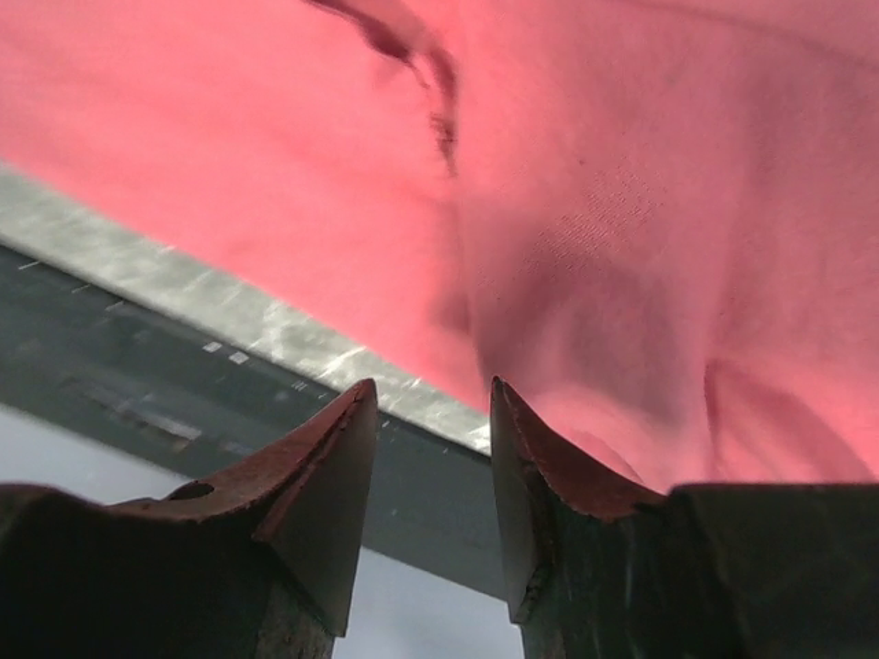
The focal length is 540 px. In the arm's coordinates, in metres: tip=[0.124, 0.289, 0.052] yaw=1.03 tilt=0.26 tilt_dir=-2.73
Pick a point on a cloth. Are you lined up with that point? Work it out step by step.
Cloth: at (606, 205)
Spot straight below the gripper: (456, 318)
Error right in the image: about 0.039 m
Error up in the image: about 0.044 m
Image right, in the arm's axes = (cos(yaw), sin(yaw)) = (cos(1.03), sin(1.03)) = (0.515, 0.857)
Image up, in the arm's axes = (-sin(yaw), cos(yaw)) = (-0.857, 0.515)
Move = error right * image right + error up * image up = 0.039 * (0.515, 0.857) + 0.044 * (-0.857, 0.515) = (-0.018, 0.056) m
Goal = tip + move = (0.124, 0.289) + (-0.018, 0.056) = (0.106, 0.345) m
Length of the move = sqrt((-0.018)^2 + 0.056^2) = 0.059 m
Lined up (within 0.02 m)? 0.059 >= 0.02, so no
